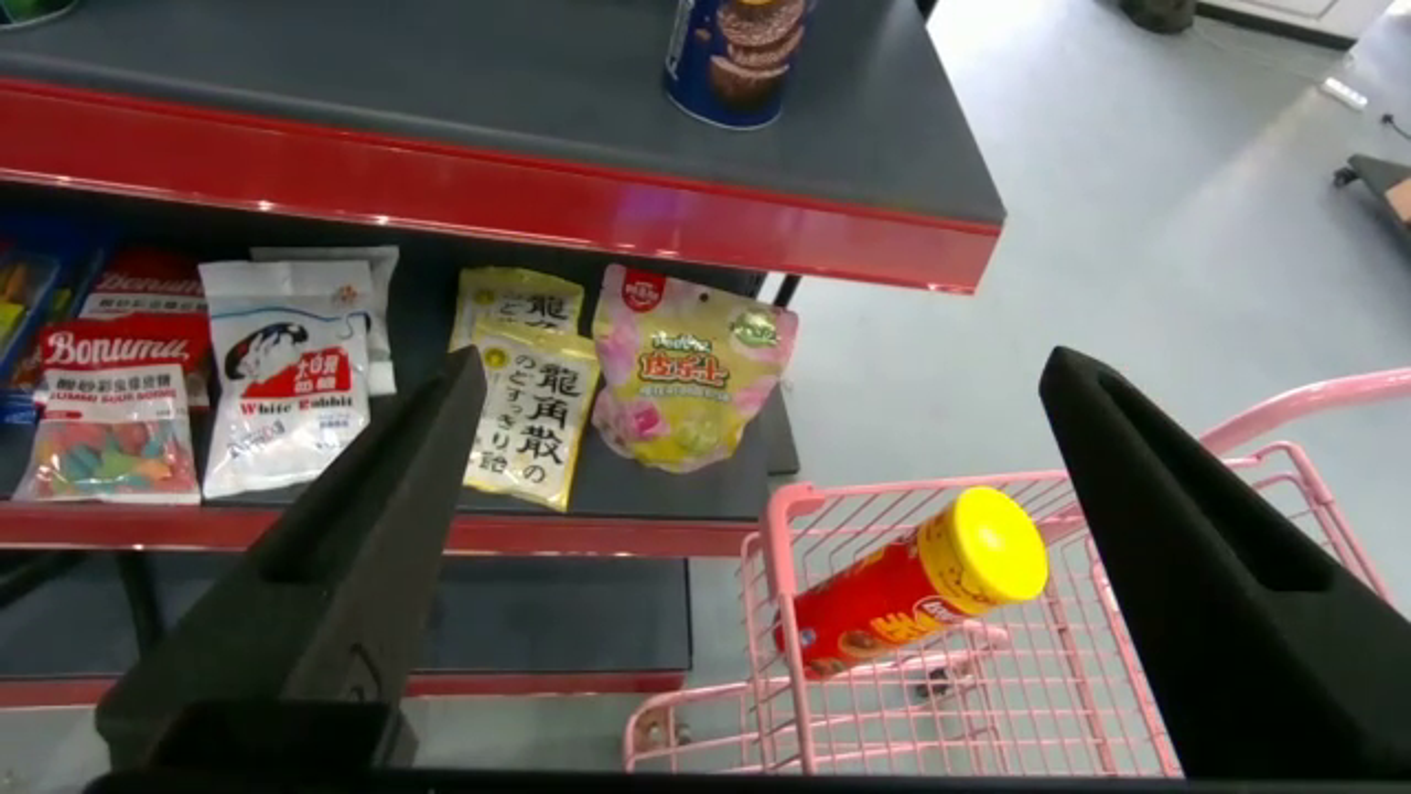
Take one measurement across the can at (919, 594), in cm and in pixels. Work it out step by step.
Physical size ≈ 6.2 cm
Opposite edges: (899, 542), (935, 634)
Apparent size = √((935 − 899)² + (634 − 542)²) = 99 px
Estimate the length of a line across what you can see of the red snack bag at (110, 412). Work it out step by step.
Physical size ≈ 16.0 cm
Opposite edges: (109, 499), (113, 320)
Apparent size = √((113 − 109)² + (499 − 320)²) = 179 px
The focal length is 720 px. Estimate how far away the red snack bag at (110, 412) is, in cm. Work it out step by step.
Depth = focal length × physical size ÷ apparent size = 720 × 16.0 ÷ 179 = 64.4 cm
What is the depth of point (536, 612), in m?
1.02
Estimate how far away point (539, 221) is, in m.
0.35
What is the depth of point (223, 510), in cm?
61.9
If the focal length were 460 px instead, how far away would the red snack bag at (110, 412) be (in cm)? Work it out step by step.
Depth = focal length × physical size ÷ apparent size = 460 × 16.0 ÷ 179 = 41.1 cm
